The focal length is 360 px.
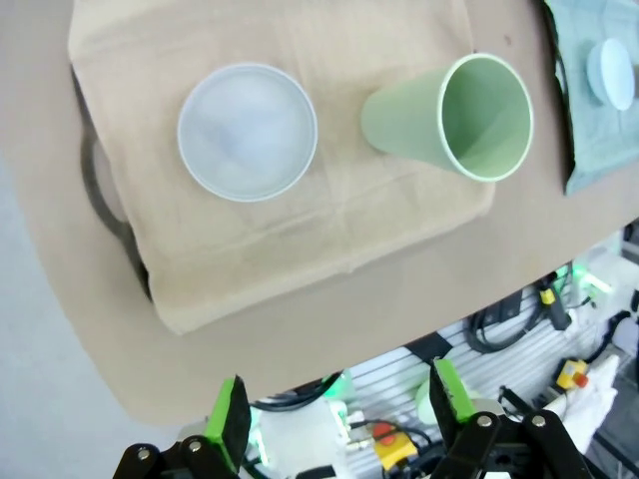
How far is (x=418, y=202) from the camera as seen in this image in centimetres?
42.2

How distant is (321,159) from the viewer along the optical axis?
36.7 centimetres

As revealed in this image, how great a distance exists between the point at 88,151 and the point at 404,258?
0.382 metres

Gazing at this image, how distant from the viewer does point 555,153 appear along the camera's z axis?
1.662 feet

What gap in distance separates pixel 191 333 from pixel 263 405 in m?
0.248

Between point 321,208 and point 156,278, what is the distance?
7.40 inches

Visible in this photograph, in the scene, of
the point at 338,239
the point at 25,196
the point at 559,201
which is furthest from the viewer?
the point at 559,201

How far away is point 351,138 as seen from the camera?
371 millimetres

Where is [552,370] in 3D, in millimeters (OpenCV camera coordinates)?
(788, 407, 963)

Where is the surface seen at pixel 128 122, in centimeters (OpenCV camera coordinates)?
(-17.2, -11.6, 29.3)

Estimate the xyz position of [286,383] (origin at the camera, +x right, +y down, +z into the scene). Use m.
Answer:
(-0.035, 0.176, 0.444)

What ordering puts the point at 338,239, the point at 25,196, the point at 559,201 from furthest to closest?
the point at 559,201 → the point at 338,239 → the point at 25,196

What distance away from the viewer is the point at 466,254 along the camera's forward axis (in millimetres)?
492

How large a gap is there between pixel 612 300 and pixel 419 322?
27.80 inches

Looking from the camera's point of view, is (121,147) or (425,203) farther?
(425,203)

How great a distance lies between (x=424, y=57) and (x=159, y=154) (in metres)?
0.313

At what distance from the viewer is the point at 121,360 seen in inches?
14.02

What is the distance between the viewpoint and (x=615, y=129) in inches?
19.05

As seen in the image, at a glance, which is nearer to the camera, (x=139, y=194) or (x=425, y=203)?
(x=139, y=194)

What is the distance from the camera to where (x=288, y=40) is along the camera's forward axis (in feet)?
1.045

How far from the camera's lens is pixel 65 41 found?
0.243 m

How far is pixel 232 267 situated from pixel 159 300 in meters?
0.084

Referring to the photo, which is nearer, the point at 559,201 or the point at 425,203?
the point at 425,203
